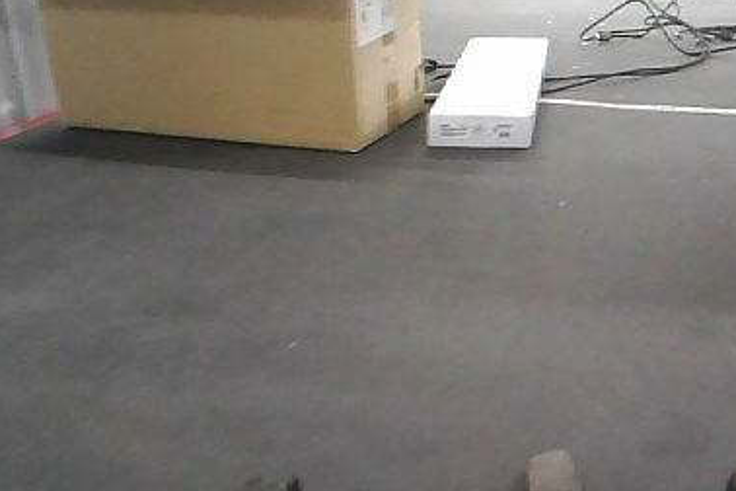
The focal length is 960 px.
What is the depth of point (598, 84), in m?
1.672
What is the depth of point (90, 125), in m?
1.369
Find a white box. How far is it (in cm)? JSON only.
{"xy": [491, 96], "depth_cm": 136.2}
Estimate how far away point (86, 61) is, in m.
1.322
